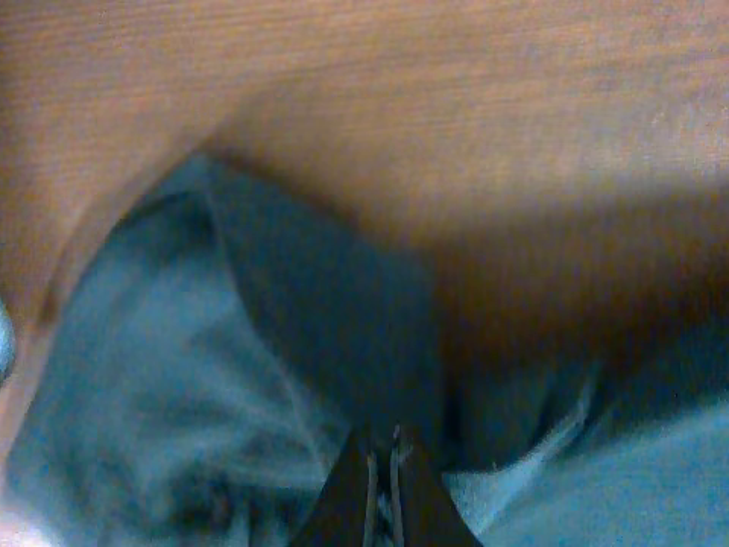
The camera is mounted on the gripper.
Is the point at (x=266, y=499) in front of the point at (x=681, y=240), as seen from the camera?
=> No.
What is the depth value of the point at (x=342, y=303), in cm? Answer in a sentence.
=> Along the camera's viewing axis, the point at (x=342, y=303) is 20.4cm out.
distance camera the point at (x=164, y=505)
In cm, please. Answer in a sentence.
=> The distance from the camera to the point at (x=164, y=505) is 23.8cm.
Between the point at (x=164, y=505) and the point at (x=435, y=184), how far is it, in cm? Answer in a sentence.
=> As the crow flies, the point at (x=435, y=184) to the point at (x=164, y=505) is 19.5cm.
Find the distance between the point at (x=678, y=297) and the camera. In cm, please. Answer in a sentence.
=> The picture puts the point at (x=678, y=297) at a depth of 19.8cm.
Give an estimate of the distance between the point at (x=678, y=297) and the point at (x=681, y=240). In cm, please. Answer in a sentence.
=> Taking depth into account, the point at (x=678, y=297) and the point at (x=681, y=240) are 2.4cm apart.
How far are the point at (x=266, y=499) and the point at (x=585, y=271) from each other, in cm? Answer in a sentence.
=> In the real scene, the point at (x=266, y=499) and the point at (x=585, y=271) are separated by 17.6cm, point to point.
